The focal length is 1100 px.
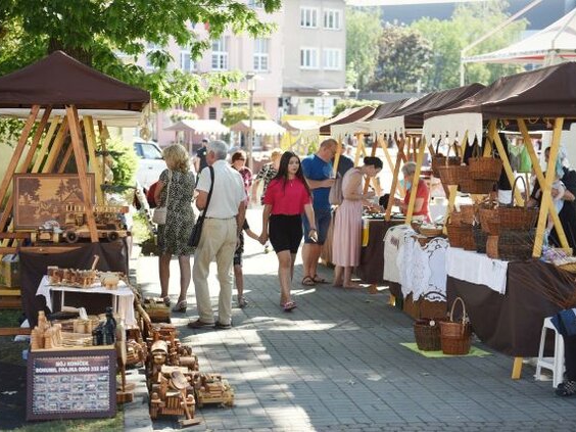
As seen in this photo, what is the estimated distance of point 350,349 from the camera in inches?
425

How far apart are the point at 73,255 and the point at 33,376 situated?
2.43 meters

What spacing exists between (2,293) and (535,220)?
19.3 ft

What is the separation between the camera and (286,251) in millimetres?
12867

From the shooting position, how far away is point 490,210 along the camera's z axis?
9.77 meters

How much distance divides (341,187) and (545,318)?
6363 millimetres

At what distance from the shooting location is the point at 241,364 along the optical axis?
10002mm

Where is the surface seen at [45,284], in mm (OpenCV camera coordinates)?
(-2026, 572, 9197)

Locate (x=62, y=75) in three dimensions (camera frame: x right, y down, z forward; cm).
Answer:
(-199, -124, 972)

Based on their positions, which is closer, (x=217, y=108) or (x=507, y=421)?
(x=507, y=421)

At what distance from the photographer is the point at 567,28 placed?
2016 cm

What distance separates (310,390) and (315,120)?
4147cm

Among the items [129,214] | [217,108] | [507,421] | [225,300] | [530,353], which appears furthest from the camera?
[217,108]

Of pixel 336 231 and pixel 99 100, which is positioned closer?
pixel 99 100

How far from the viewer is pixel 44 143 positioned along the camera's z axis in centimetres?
1177

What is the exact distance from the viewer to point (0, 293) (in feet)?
39.8

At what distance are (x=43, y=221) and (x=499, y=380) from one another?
177 inches

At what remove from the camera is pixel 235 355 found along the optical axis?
10393 millimetres

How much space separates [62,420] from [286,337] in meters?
4.12

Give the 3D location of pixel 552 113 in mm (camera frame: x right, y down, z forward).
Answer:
(2254, -872, 9380)

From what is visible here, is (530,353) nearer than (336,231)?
Yes

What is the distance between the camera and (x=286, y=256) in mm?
12875

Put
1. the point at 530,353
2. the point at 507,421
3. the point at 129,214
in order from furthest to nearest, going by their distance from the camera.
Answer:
the point at 129,214
the point at 530,353
the point at 507,421
